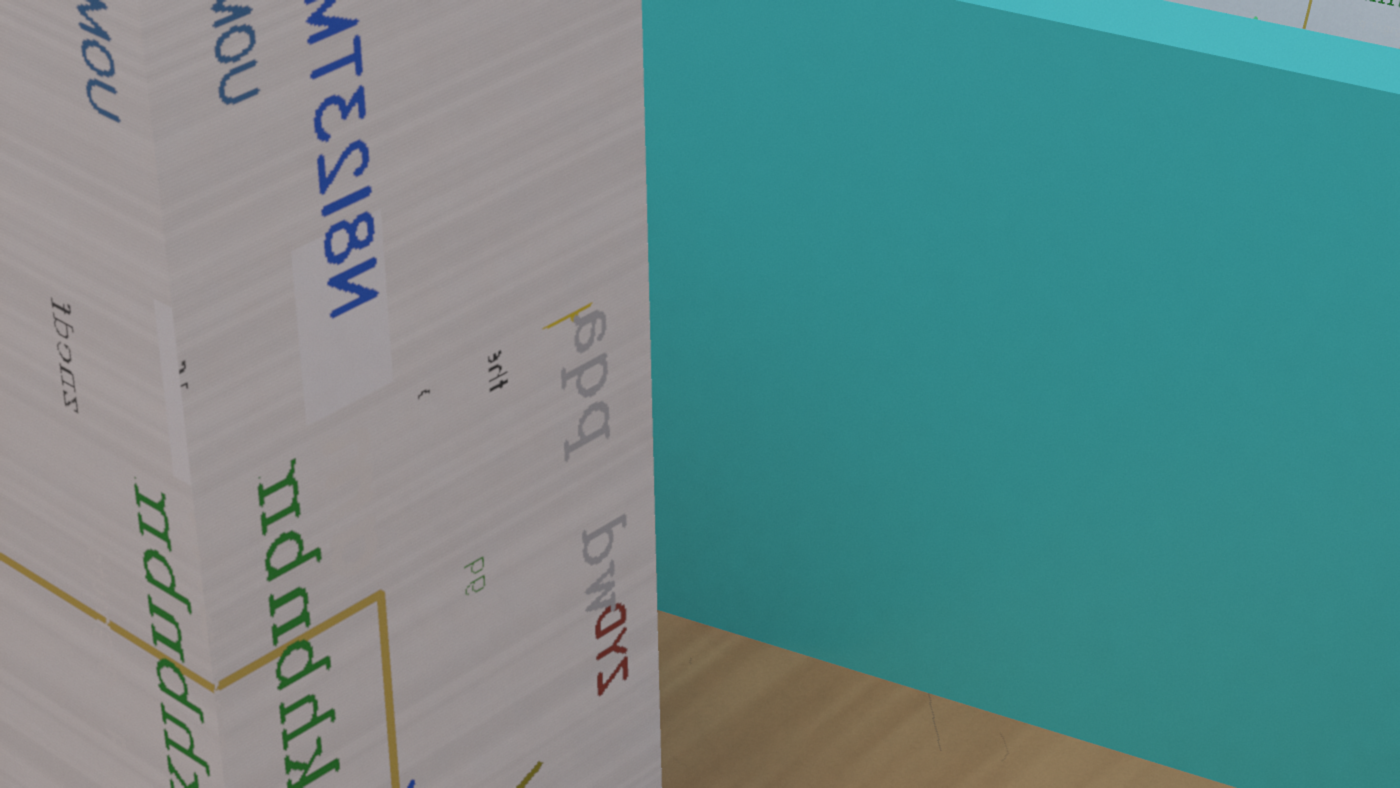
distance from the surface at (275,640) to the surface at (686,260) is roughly 0.231 metres
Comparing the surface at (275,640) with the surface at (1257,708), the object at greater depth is the surface at (1257,708).
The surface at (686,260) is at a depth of 0.519 metres.
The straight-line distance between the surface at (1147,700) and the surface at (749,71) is 0.113 metres.
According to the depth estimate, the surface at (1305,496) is 0.483 metres from the camera.
